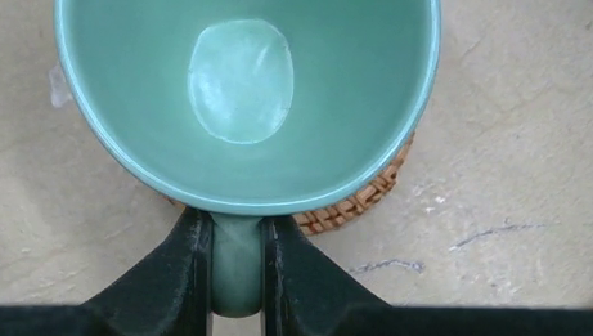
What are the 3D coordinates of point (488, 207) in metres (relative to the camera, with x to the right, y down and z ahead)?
(0.067, 0.014, 0.204)

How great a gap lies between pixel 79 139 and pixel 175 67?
53 mm

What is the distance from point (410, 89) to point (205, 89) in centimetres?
6.8

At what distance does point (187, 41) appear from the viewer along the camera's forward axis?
0.165 meters

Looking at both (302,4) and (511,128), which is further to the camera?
(511,128)

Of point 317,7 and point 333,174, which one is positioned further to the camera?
point 317,7

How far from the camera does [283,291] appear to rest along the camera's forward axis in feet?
0.276

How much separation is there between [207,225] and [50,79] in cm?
11.0

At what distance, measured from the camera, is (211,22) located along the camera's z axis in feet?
0.552

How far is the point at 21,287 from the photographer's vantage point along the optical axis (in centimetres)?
17.8

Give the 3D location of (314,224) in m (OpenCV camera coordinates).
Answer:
(0.006, 0.019, 0.190)

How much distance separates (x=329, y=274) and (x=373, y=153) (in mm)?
40

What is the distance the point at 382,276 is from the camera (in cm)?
19.4

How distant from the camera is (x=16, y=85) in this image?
190 millimetres

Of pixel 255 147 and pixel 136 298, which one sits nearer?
pixel 136 298

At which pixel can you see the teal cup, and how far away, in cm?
(248, 25), 17.1 cm

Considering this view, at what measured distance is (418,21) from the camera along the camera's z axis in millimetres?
130

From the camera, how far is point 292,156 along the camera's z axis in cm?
15.6
